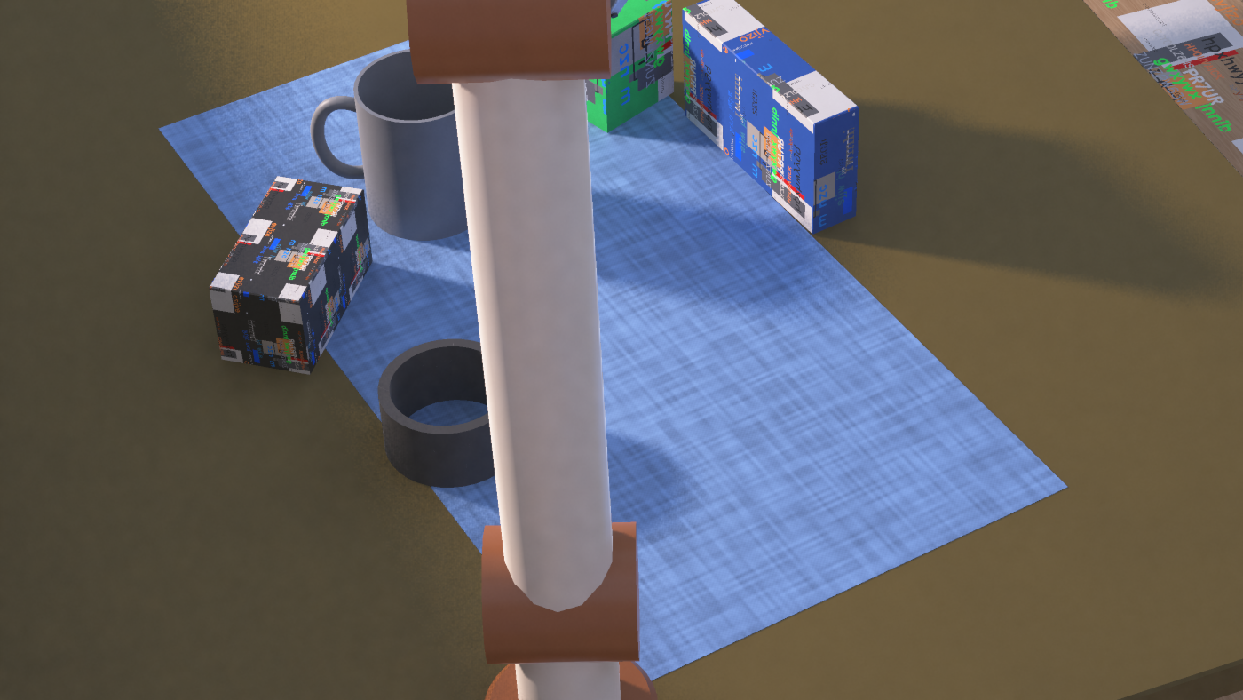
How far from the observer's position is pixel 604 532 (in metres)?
1.423

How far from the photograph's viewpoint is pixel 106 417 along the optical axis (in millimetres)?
1794

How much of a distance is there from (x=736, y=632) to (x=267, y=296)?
398mm

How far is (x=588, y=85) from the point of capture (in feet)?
6.544

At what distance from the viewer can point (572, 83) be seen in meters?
1.177

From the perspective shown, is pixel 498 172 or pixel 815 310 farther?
pixel 815 310

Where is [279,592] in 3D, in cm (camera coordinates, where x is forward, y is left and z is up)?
(166.9, 21.3, -15.1)

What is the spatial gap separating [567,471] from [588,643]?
0.136 meters

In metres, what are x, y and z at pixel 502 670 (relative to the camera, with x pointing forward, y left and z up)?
(1.572, 0.070, -0.188)

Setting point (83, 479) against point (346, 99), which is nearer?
point (83, 479)

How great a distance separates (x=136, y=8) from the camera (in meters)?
2.154

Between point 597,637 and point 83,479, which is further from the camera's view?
point 83,479

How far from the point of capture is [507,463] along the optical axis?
4.486 feet

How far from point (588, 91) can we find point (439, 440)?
15.62 inches

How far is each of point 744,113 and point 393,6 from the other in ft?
1.178

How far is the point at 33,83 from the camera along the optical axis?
2.081 metres

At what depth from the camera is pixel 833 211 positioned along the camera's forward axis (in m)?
1.908
